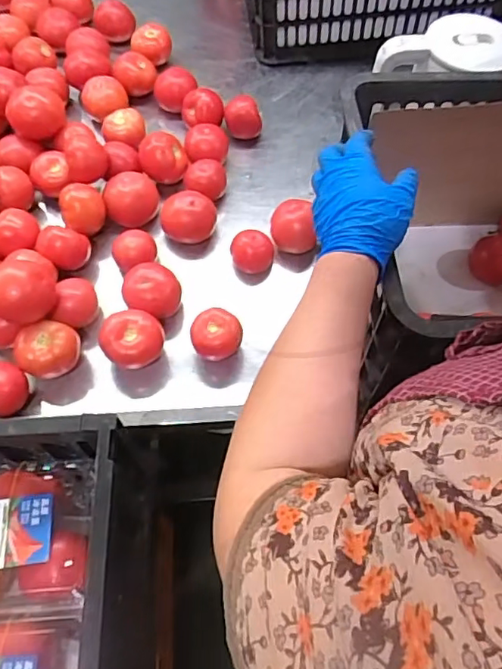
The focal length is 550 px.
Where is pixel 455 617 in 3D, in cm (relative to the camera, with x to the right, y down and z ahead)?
(5.9, 8.1, 16.3)

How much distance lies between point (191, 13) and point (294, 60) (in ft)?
0.856

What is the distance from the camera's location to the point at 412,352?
0.516 metres

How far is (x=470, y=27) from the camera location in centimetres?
70.8

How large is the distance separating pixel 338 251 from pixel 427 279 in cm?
34.0

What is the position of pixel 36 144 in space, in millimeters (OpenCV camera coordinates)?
(-331, -295, 851)

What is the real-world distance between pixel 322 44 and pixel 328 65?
38 millimetres

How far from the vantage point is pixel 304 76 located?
0.989 m

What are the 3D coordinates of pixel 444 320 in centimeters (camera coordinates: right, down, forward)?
(16.0, -1.2, 45.6)

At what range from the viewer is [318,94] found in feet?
3.186

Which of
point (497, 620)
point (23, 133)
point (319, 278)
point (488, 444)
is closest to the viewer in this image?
point (497, 620)

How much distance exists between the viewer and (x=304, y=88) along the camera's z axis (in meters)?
0.980

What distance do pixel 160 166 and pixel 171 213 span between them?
9.7 cm

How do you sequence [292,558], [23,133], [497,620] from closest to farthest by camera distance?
1. [497,620]
2. [292,558]
3. [23,133]

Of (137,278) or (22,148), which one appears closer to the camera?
(137,278)

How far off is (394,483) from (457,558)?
1.57 inches

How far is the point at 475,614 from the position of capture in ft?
0.563

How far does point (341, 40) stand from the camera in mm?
975

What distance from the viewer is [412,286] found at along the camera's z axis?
74.7 centimetres

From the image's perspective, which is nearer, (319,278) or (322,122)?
(319,278)

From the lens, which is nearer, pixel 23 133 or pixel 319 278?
pixel 319 278

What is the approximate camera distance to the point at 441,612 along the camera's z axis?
166mm

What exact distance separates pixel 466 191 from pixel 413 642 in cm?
65.8
